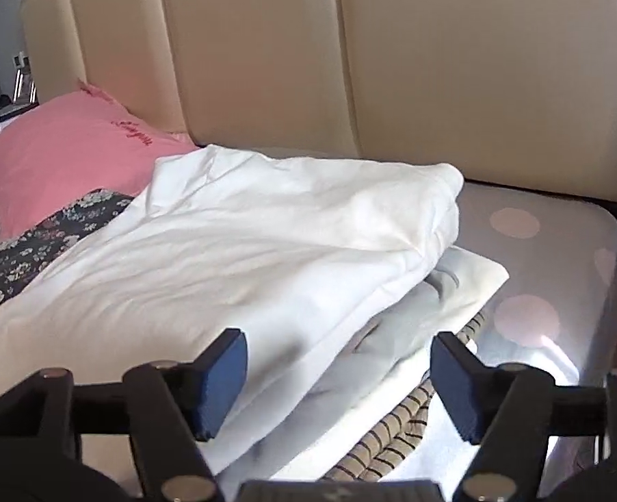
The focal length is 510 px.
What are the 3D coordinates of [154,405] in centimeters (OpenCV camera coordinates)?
(-2.7, 2.7, 8.4)

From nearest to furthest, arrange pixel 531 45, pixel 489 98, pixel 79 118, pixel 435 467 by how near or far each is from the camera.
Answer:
1. pixel 435 467
2. pixel 531 45
3. pixel 489 98
4. pixel 79 118

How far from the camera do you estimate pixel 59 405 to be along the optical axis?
0.079 meters

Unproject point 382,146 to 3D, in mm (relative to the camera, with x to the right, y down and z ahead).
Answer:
(121, -172, 832)

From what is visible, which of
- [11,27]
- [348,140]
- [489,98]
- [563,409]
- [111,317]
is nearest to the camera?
[563,409]

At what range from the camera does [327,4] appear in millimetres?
758

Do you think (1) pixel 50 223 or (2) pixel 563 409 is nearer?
(2) pixel 563 409

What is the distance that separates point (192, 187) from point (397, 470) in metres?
0.281

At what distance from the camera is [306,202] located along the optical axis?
0.389 meters

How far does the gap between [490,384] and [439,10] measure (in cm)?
67.8

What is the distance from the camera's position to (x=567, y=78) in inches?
23.02

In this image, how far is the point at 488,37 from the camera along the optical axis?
0.625 m

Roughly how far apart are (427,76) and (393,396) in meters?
0.530

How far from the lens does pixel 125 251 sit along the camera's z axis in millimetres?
358

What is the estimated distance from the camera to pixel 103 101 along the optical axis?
4.141 feet

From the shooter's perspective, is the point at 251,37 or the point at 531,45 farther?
the point at 251,37

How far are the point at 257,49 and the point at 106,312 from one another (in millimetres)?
727

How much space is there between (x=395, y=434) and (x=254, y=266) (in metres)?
0.159

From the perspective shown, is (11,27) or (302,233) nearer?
(302,233)

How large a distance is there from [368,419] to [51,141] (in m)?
0.873

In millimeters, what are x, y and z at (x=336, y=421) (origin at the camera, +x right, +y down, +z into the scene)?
(16, 101, 294)

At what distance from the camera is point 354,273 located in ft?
0.954

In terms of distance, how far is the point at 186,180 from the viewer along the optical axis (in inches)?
17.37
